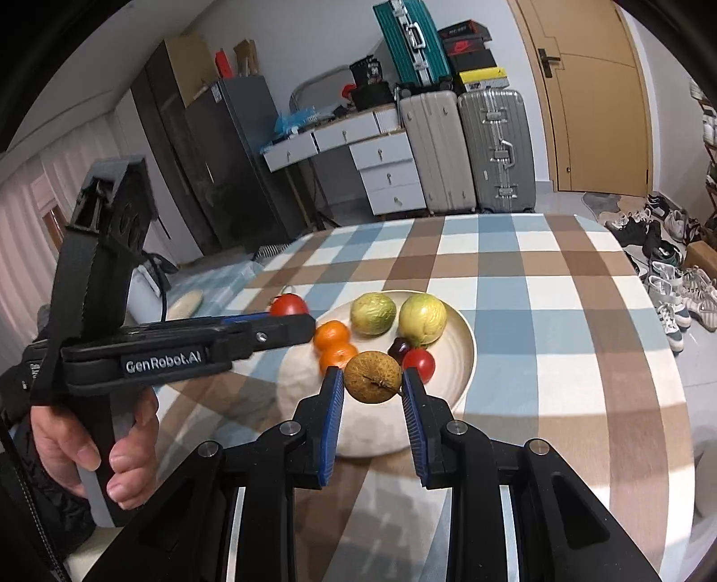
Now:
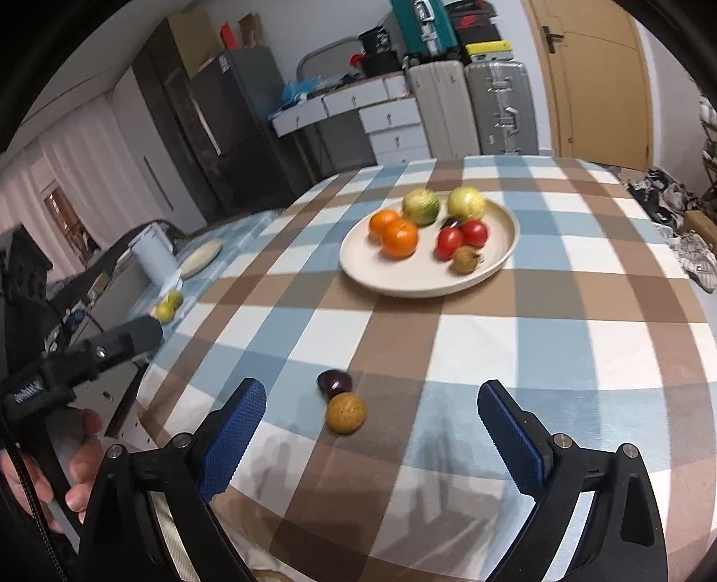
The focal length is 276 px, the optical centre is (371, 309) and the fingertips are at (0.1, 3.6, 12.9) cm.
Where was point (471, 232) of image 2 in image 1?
[418, 366]
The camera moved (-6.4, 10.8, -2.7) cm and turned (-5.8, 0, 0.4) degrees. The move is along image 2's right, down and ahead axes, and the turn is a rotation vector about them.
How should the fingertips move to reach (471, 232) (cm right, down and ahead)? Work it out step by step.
Same point in image 1: (418, 366)
Lens distortion: too large to triangulate
Depth ~ 27.6 cm
Right of the camera ~ 10.8 cm
Down from the camera ~ -8.4 cm
From the fingertips = (right, down, depth) - fingertips = (10.8, -8.4, 27.6) - (0.1, 3.6, 12.9) = (10.7, -12.0, 14.7) cm
Is that point where the fingertips would close? no
